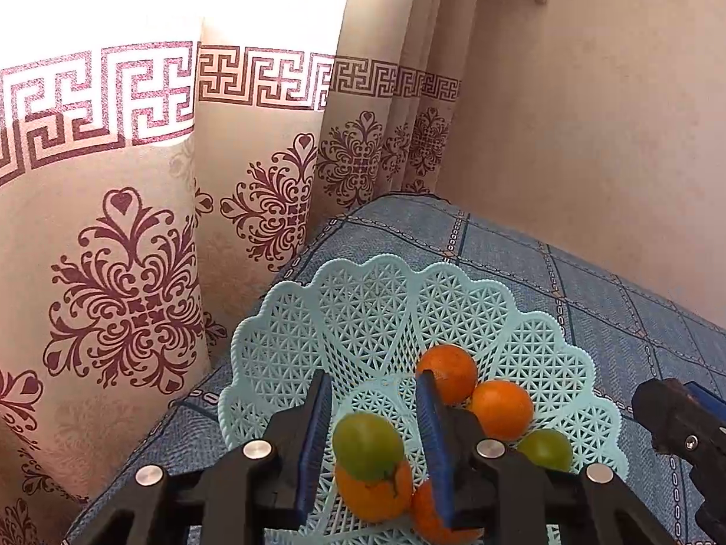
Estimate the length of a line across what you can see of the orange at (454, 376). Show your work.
Real span: about 3.6 cm
Edges: (429, 348), (469, 393)
Span in pixels = sqrt((469 - 429)^2 + (393 - 348)^2) = 60 px
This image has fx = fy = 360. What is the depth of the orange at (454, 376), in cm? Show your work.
Distance from the camera = focal length * real span / span in pixels = 360 * 3.6 / 60 = 21.6 cm
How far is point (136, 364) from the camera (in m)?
0.191
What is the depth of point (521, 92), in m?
0.858
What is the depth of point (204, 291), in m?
0.343
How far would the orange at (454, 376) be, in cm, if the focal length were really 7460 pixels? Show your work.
Distance from the camera = focal length * real span / span in pixels = 7460 * 3.6 / 60 = 447.6 cm
